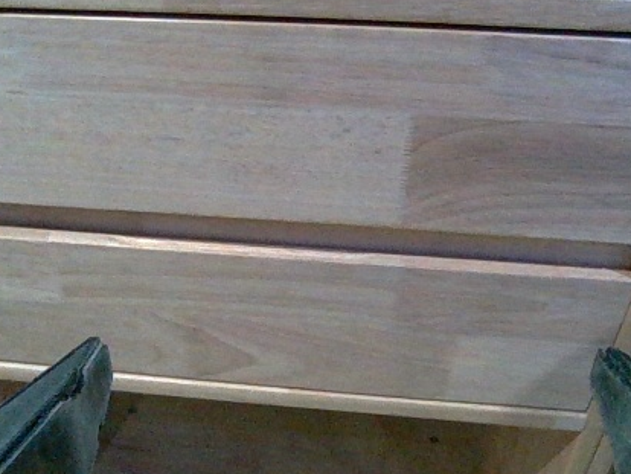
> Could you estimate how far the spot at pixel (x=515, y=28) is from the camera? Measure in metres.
0.340 metres
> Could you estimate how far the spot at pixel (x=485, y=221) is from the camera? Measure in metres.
0.401 metres
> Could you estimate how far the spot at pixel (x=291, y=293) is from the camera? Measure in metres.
0.445 metres
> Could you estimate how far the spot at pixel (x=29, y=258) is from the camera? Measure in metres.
0.447 metres
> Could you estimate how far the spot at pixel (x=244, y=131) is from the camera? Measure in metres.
0.378 metres
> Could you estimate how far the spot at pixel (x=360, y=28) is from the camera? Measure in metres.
0.339 metres
